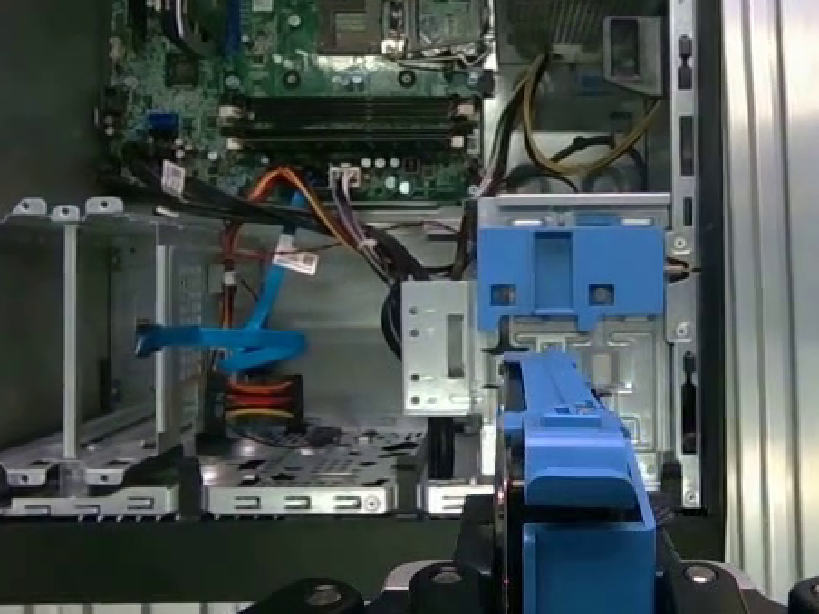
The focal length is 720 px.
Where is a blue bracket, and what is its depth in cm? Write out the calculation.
Location: (593, 270)
Edge pixels: (479, 273), (664, 273)
Size in the image = 664 - 479 = 185 px
True size ~ 8.0 cm
Distance = focal length * true size / size in the image = 720 * 8.0 / 185 = 31.1 cm
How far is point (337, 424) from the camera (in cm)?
47.6
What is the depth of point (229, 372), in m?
0.38
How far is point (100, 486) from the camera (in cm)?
32.0
